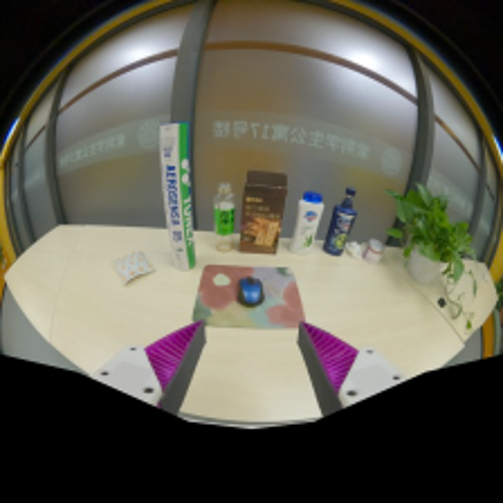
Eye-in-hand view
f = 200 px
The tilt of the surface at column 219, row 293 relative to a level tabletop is 2°.
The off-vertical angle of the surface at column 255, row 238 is 0°.
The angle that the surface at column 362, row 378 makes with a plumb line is 55°.
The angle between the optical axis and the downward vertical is 54°.
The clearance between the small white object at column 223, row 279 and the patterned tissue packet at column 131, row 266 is 18 centimetres.
